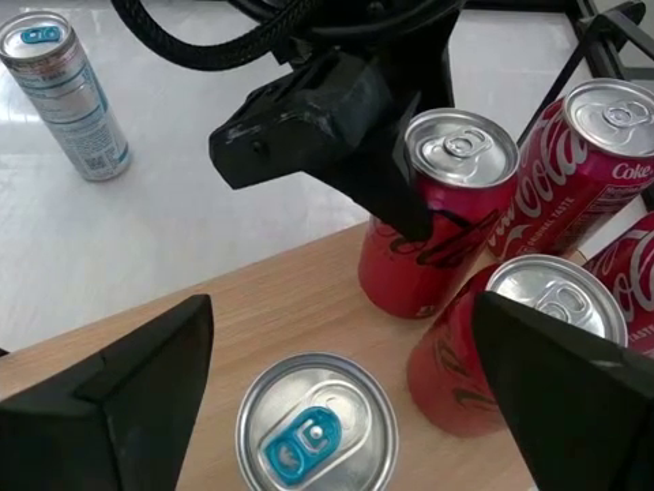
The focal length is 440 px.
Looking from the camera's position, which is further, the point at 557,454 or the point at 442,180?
the point at 442,180

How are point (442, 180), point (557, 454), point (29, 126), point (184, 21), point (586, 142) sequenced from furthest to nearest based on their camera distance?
point (184, 21), point (29, 126), point (586, 142), point (442, 180), point (557, 454)

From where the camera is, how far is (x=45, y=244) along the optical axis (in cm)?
36.3

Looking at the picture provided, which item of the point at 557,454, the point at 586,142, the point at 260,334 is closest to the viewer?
the point at 557,454

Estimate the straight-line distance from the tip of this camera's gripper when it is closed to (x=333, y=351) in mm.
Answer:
181

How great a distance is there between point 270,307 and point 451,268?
122 millimetres

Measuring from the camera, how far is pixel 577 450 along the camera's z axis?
7.7 cm

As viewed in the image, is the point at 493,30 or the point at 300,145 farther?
the point at 493,30

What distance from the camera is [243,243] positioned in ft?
1.23

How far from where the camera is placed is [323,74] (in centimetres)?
13.9

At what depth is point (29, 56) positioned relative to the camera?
0.28 m

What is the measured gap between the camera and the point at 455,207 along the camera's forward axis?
0.636 feet

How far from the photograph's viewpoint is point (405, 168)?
0.18 metres

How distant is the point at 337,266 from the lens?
0.31 meters

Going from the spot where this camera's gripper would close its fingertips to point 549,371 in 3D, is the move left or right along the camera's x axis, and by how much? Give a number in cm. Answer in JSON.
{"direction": "right", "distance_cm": 3.6}

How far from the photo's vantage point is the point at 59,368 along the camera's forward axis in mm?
268

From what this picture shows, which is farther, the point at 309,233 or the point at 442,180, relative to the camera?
the point at 309,233

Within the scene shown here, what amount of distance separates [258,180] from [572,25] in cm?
56.2

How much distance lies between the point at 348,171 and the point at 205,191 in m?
0.25

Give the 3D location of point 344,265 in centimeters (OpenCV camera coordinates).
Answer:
(1.1, 1.4, 31.4)

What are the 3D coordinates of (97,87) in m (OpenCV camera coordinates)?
(-0.178, -0.122, 0.334)

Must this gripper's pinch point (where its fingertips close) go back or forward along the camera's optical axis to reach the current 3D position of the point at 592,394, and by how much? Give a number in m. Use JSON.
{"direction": "back", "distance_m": 0.036}

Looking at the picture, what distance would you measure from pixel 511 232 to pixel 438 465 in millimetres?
149

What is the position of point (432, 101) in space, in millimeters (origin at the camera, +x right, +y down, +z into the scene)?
(55, -76, 238)

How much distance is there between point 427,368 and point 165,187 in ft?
0.93

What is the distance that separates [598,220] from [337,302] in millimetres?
160

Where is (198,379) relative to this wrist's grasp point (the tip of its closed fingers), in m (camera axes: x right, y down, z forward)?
(-0.031, 0.010, -0.018)
